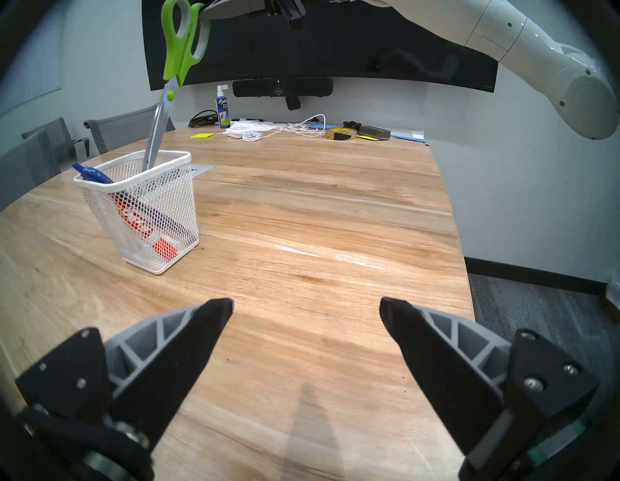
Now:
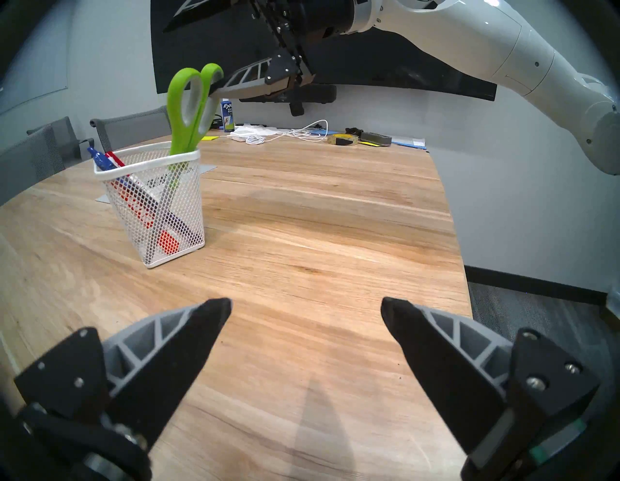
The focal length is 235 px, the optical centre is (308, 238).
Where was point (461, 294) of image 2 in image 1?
[465, 301]
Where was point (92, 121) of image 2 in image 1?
[86, 123]
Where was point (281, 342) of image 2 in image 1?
[286, 358]
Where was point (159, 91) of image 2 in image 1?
[153, 88]
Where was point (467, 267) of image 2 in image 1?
[467, 260]
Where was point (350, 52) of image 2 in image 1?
[346, 44]
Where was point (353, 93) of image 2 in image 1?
[351, 86]
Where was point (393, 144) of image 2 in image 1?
[392, 137]
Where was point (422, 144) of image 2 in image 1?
[422, 136]
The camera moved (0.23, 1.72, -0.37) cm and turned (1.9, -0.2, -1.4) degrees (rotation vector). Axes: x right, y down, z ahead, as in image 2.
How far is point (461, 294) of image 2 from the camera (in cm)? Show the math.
Match in image 1: (465, 301)
Lens distortion: too large to triangulate
Estimated depth ≈ 21.5 cm
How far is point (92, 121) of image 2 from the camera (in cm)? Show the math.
Match in image 1: (86, 123)
Lens distortion: too large to triangulate
Estimated depth ≈ 75.2 cm
